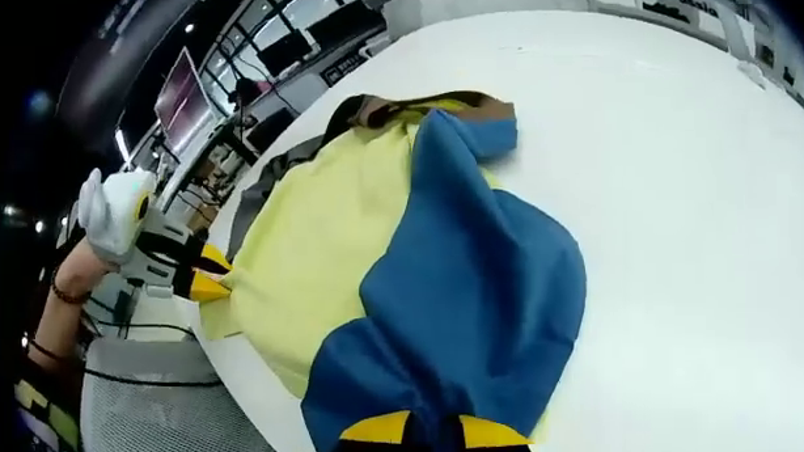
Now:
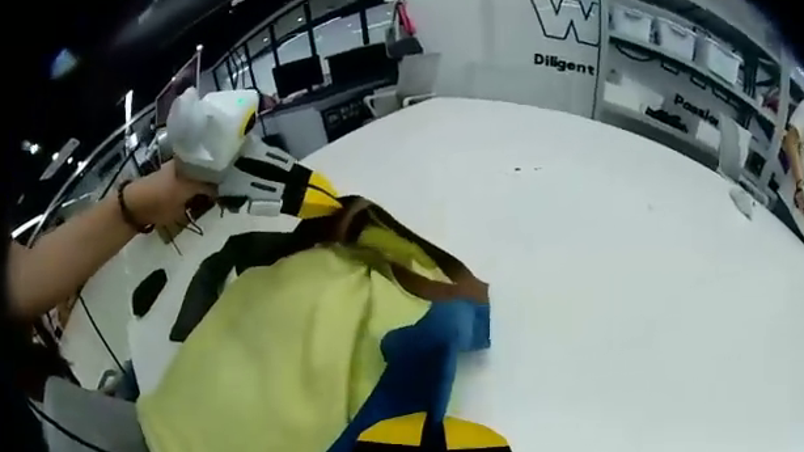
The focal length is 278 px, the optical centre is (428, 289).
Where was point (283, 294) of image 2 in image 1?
[329, 168]
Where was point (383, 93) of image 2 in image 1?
[376, 41]
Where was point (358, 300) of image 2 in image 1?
[400, 145]
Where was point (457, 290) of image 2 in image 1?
[484, 111]
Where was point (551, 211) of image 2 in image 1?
[557, 65]
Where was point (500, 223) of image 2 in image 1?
[513, 77]
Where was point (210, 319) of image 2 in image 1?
[261, 216]
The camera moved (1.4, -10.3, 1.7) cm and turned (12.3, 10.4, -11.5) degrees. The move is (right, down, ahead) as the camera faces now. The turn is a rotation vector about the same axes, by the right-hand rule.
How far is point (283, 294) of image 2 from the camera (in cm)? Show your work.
Match in image 1: (329, 168)
Lens distortion: too large to triangulate
Depth by eye ~ 25.5 cm
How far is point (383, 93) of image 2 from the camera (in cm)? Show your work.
Match in image 1: (376, 41)
Lens distortion: too large to triangulate
Depth by eye ~ 180.3 cm
